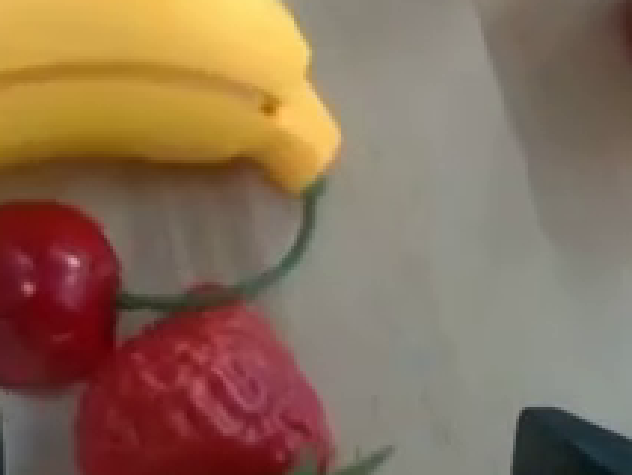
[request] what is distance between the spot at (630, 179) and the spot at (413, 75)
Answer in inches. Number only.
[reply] 1.5
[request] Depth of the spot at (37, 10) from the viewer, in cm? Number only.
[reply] 11.4
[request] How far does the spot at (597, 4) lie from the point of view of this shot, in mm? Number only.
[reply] 167
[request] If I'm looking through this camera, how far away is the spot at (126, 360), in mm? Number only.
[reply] 115
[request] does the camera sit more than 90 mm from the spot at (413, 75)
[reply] Yes.
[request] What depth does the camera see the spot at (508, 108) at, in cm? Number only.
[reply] 15.9
